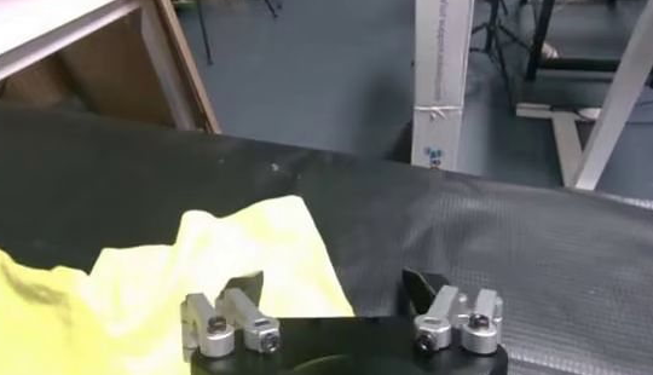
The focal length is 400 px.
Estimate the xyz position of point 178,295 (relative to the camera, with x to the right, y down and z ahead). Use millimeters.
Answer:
(-86, 63, 228)

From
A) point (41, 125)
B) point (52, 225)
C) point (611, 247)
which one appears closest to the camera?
point (611, 247)

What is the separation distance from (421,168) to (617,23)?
2643 mm

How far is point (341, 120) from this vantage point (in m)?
1.830

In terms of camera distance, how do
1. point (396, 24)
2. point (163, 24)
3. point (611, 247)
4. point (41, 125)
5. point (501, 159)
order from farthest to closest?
point (396, 24) > point (501, 159) > point (163, 24) > point (41, 125) > point (611, 247)

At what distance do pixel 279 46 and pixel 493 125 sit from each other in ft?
4.818

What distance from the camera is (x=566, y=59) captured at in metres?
1.786

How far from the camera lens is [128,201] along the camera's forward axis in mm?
309

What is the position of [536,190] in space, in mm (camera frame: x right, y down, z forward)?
(142, 2, 273)

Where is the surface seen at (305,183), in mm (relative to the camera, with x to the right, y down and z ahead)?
(-16, -3, 303)

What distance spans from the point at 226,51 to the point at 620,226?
2626 mm

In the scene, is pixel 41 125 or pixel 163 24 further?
pixel 163 24

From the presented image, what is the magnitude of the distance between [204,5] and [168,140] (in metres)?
3.403

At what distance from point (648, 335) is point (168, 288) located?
0.822 ft

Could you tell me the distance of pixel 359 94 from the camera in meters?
1.986

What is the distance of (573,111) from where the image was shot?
1642 mm

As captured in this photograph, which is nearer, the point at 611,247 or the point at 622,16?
the point at 611,247

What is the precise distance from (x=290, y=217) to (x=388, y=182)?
0.259 feet

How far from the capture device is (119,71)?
51.41 inches

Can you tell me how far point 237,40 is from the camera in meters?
2.684

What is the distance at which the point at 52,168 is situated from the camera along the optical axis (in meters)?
0.353

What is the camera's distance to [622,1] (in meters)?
2.439

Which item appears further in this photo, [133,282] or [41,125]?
[41,125]
